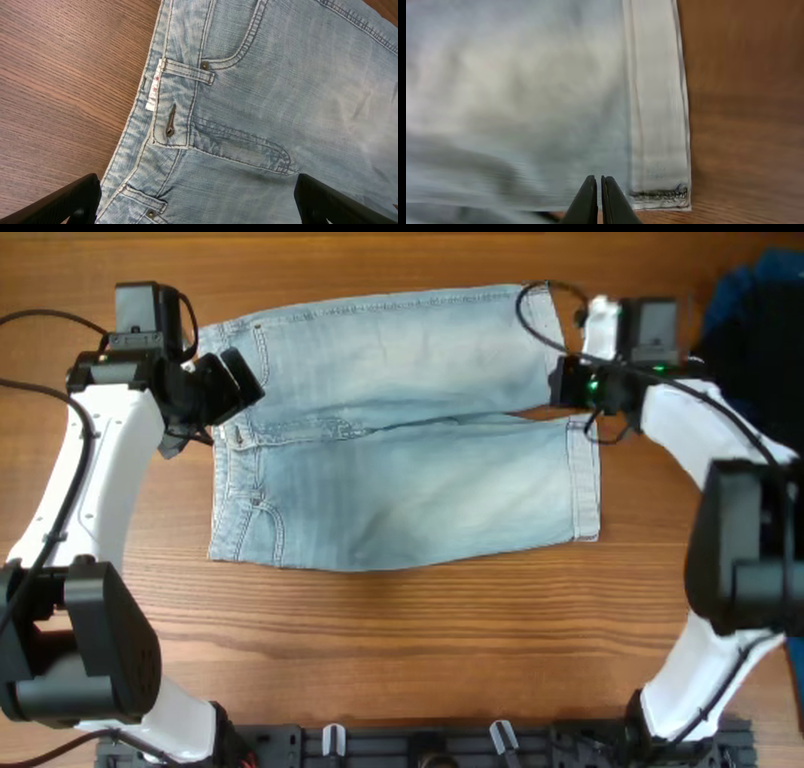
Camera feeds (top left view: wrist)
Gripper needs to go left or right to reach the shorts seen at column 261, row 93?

Right.

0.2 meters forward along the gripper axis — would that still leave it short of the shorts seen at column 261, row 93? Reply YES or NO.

NO.

